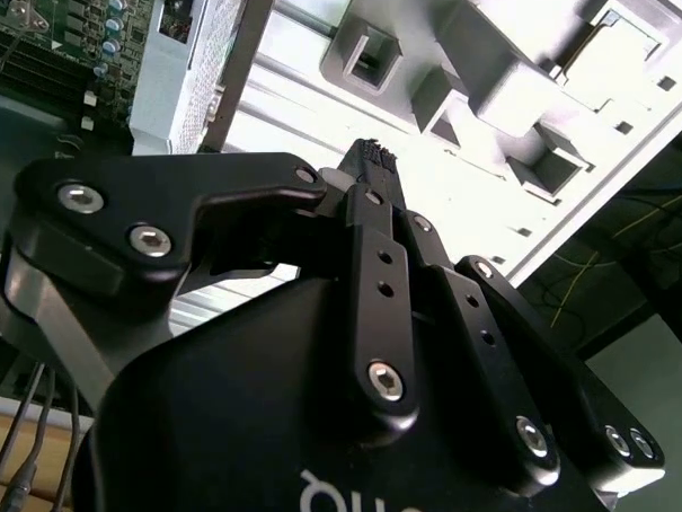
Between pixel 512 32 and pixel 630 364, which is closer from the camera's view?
pixel 512 32

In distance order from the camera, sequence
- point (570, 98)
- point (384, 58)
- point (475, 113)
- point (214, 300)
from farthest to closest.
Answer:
1. point (214, 300)
2. point (570, 98)
3. point (384, 58)
4. point (475, 113)

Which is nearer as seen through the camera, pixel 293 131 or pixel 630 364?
pixel 293 131

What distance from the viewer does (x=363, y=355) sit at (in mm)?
72

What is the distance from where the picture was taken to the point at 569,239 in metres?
1.460

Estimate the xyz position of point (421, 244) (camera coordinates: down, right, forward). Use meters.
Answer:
(-0.003, 0.022, 0.124)

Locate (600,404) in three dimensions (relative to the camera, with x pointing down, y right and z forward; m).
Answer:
(0.033, 0.057, 0.099)

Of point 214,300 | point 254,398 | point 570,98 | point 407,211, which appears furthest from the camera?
point 214,300

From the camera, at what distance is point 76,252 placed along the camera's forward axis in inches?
2.70

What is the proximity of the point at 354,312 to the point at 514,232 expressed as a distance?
15.41 inches

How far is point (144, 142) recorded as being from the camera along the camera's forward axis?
194mm

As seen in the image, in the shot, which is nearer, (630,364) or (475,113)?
(475,113)

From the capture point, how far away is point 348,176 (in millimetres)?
147

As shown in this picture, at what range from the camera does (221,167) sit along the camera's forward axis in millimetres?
102

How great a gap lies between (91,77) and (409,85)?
228mm

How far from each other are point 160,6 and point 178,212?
0.106 meters

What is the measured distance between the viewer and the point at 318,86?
0.336m

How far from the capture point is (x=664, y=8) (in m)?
0.297

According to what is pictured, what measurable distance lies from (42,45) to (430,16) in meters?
0.263

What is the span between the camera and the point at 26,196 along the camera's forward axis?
6.9 centimetres

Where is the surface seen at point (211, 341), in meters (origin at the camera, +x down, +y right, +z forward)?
(0.013, -0.020, 0.070)

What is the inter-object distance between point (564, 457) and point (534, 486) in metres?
0.020

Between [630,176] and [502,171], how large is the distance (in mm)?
114
